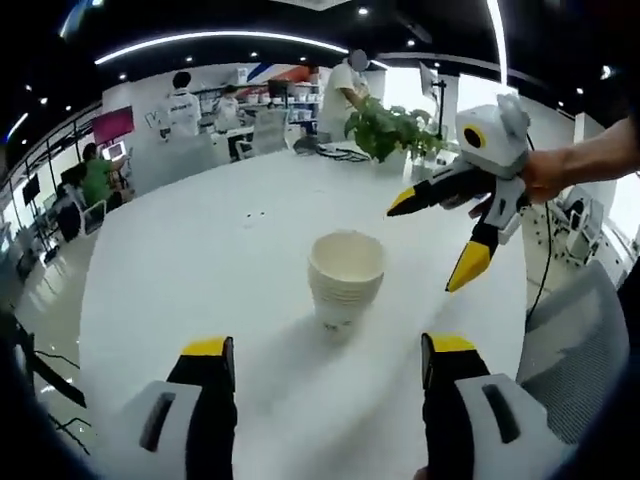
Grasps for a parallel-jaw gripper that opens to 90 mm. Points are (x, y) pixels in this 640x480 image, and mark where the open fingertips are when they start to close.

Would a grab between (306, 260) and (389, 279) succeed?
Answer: Yes

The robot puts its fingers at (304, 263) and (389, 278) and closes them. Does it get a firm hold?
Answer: Yes

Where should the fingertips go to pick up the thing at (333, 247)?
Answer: [[301, 270], [389, 281]]

